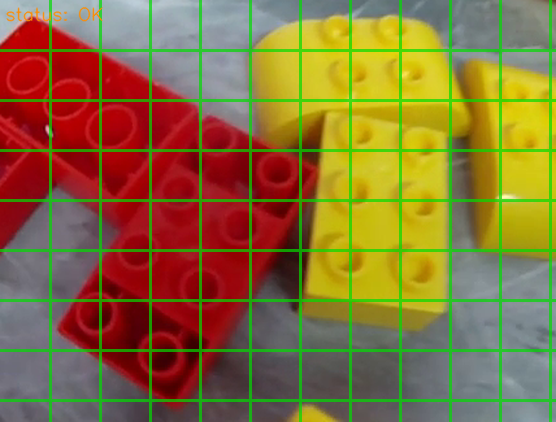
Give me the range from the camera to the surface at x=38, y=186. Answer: approx. 5.1 inches
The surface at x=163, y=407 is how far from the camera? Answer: approx. 4.8 inches
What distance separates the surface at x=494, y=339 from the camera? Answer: approx. 5.2 inches
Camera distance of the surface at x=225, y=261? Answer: approx. 4.6 inches
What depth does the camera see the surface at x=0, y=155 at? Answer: approx. 5.0 inches
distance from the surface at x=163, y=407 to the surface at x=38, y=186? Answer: approx. 2.5 inches
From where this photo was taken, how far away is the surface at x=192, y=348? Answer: approx. 4.5 inches
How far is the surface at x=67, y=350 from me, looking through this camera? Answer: approx. 4.9 inches
